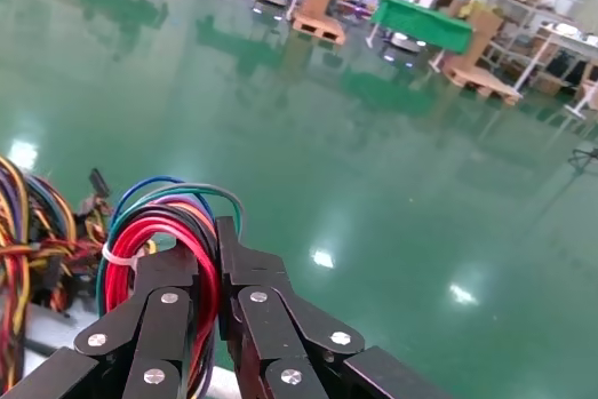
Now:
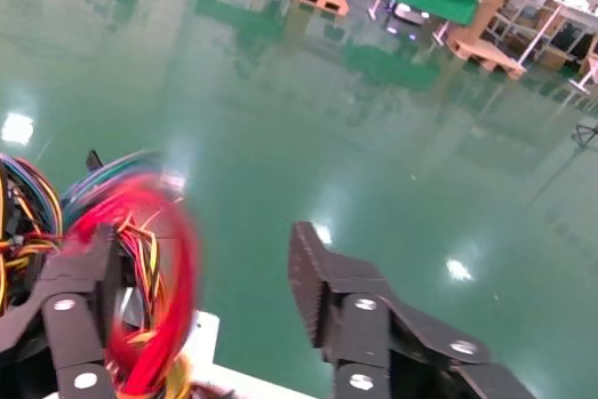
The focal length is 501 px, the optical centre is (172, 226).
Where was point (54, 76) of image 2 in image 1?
[60, 103]
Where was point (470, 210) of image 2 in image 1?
[469, 232]
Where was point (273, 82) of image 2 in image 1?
[273, 109]
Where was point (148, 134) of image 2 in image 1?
[151, 159]
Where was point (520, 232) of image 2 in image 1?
[520, 254]
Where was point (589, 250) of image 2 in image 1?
[589, 271]
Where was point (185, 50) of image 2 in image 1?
[187, 79]
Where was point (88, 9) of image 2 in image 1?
[93, 40]
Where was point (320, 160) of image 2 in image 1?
[320, 184]
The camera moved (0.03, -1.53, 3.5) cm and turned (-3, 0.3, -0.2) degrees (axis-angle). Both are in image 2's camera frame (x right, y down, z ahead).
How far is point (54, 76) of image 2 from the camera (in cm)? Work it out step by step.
Same point in image 1: (60, 103)
Lens distortion: small
Without the rotation = (60, 103) rotated by (3, -0.3, 0.2) degrees = (56, 74)
Disparity in x = 56 - 54 = 2 px, too small to triangulate
Depth: about 227.1 cm
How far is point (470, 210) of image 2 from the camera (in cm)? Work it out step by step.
Same point in image 1: (469, 232)
Lens distortion: small
Without the rotation = (469, 232) rotated by (3, -0.3, 0.2) degrees = (466, 207)
Disparity in x = 466 - 470 = -4 px, too small to triangulate
Depth: about 222.4 cm
